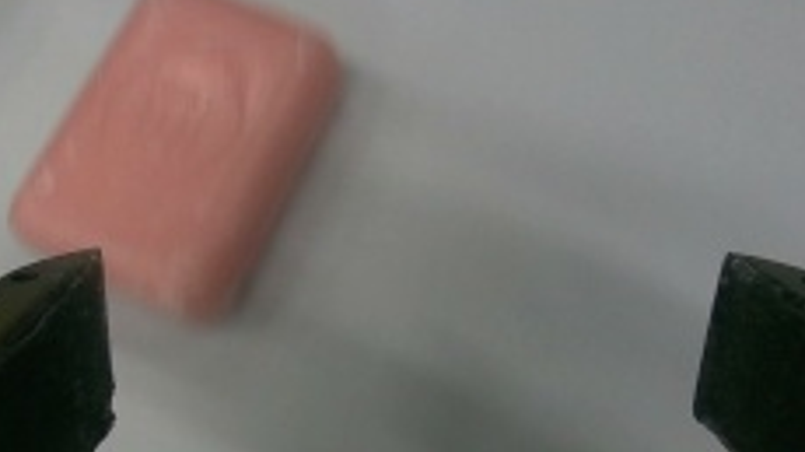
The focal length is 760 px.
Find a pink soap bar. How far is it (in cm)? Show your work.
Location: (173, 162)
Endpoints: (80, 91), (287, 194)
Size in pixels = √((287 - 80)² + (194 - 91)²) = 231 px
Physical size ≈ 5.4 cm
Distance from the camera = focal length × physical size / size in pixels = 760 × 5.4 / 231 = 17.8 cm
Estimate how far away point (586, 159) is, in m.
0.20
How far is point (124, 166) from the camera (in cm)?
17.0
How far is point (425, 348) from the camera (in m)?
0.18
